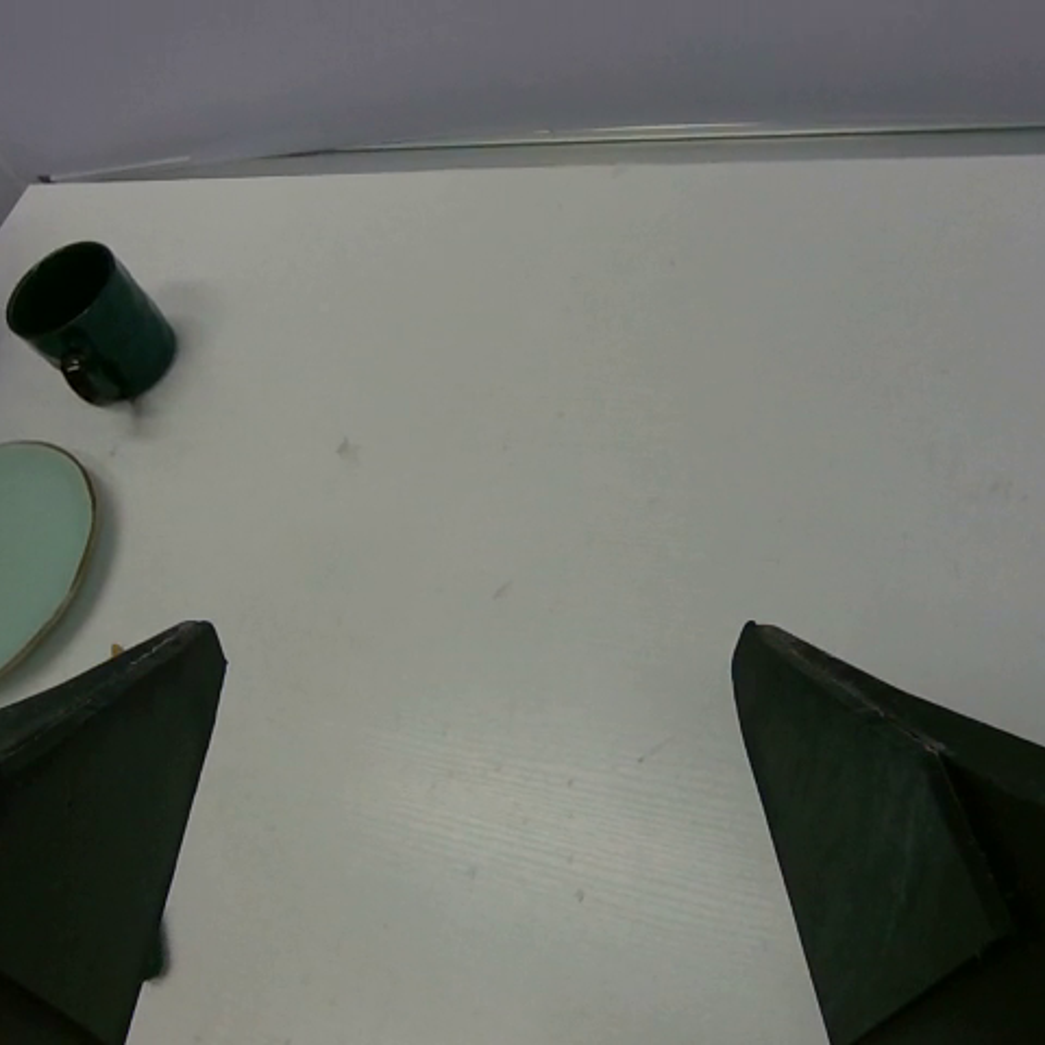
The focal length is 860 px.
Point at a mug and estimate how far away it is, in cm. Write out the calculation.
Location: (123, 364)
Edge pixels: (36, 266), (153, 383)
Span in pixels = √((153 - 36)² + (383 - 266)²) = 165 px
Actual span ≈ 11.7 cm
Depth = focal length · actual span / span in pixels = 860 · 11.7 / 165 = 61.0 cm
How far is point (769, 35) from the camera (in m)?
0.54
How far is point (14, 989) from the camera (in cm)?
8.5
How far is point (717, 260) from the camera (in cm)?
53.6
